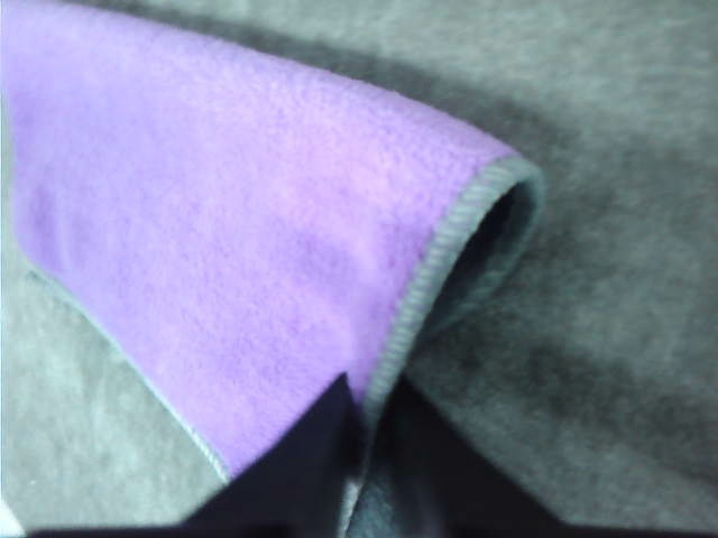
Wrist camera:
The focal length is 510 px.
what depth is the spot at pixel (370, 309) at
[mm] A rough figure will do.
Approx. 106mm.
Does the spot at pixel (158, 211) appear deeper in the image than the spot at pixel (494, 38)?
Yes.
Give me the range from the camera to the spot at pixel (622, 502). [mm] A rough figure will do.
Approx. 97mm.
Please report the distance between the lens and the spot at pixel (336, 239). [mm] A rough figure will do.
Approx. 116mm.
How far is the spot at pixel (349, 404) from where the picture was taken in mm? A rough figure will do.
Approx. 107mm.
